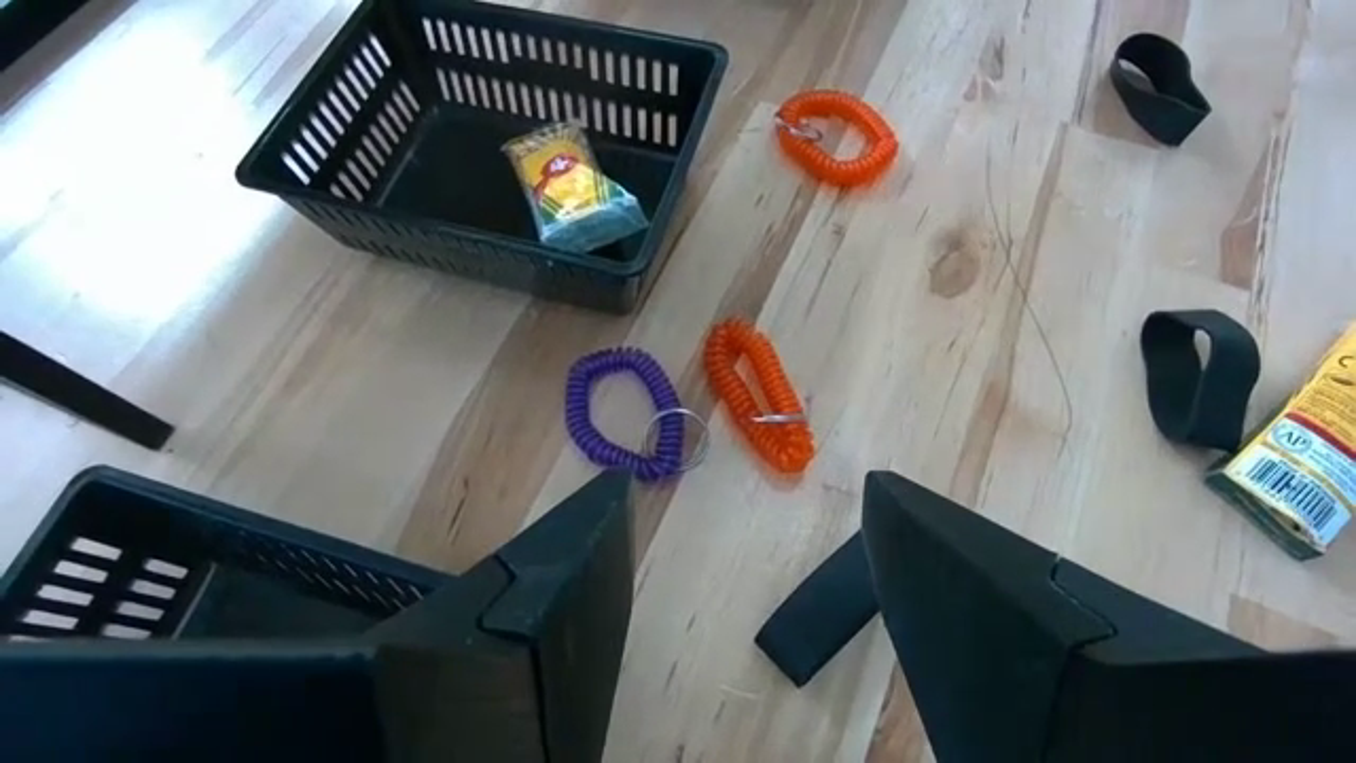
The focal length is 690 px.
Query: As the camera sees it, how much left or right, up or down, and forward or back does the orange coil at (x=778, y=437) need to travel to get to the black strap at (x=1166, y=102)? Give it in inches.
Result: Right: 7.0 inches; up: 5.6 inches; forward: 2.3 inches.
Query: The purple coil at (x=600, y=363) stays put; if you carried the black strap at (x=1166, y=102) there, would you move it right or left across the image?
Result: Left.
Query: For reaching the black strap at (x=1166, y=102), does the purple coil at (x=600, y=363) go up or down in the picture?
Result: Up.
